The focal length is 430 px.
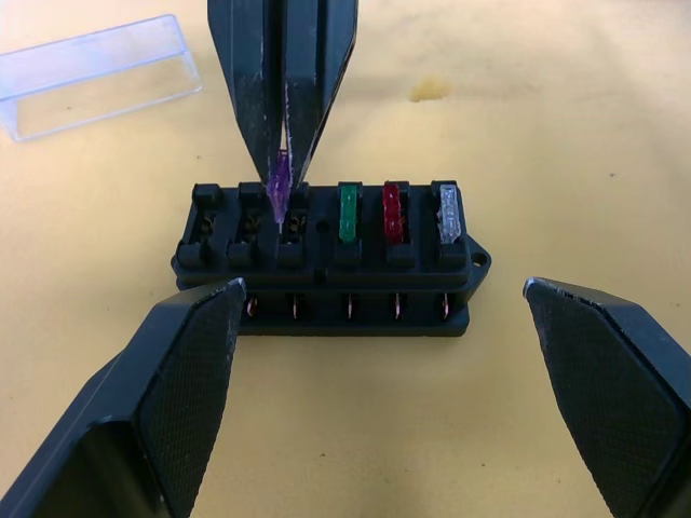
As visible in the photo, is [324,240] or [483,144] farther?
[483,144]

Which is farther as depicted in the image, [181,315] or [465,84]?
[465,84]

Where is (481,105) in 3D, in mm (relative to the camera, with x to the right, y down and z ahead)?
(61, -69, 193)

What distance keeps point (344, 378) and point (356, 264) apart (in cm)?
3.7

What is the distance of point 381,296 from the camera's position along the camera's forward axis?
13.0 centimetres

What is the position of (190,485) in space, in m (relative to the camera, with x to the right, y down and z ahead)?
(-0.026, 0.038, 0.070)

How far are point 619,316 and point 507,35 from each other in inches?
7.76

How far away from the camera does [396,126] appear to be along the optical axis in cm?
18.9

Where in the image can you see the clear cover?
[92, 73]

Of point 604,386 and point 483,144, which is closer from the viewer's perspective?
point 604,386

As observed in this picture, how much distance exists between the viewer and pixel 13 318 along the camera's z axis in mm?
147

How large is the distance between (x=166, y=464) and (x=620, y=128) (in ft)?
0.670

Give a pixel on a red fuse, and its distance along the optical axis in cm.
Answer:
(394, 212), 12.4 cm

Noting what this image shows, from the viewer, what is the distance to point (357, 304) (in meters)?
0.133

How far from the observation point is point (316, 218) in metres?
0.131

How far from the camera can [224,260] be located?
0.125m

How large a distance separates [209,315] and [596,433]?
0.073 meters

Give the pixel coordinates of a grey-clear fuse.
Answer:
[448, 212]

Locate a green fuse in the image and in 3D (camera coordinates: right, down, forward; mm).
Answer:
[348,212], at (1, -13, 125)

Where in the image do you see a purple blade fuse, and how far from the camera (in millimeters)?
[279, 187], 116 millimeters

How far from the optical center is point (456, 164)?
175 mm

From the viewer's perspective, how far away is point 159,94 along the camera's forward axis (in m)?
0.207

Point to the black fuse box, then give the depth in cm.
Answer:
[326,260], 12.4 cm
